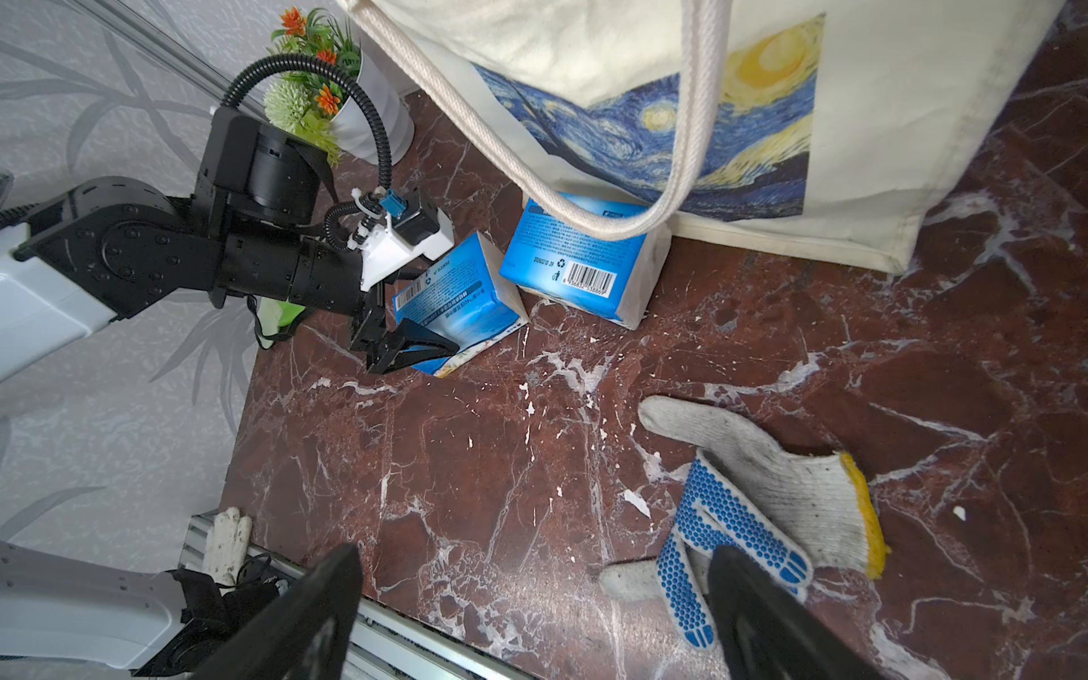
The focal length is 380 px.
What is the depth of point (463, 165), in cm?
54.6
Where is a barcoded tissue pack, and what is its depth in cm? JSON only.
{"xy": [595, 275], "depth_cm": 32.2}
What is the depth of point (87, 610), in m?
0.32
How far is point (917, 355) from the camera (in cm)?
26.8
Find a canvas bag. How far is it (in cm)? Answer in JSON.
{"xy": [825, 119], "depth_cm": 18.7}
